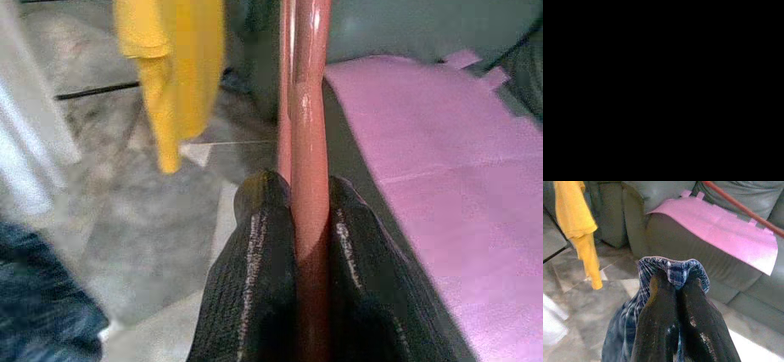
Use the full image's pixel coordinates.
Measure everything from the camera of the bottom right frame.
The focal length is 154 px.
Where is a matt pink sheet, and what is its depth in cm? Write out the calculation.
Location: (723, 226)
Edge pixels: (668, 199), (776, 256)
Span in pixels = √((776 − 668)² + (256 − 199)²) = 122 px
True span ≈ 51.4 cm
Depth = focal length × true span / span in pixels = 154 × 51.4 / 122 = 64.9 cm
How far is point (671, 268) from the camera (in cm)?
7.7
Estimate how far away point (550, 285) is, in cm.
85.6
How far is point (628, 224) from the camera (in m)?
0.848
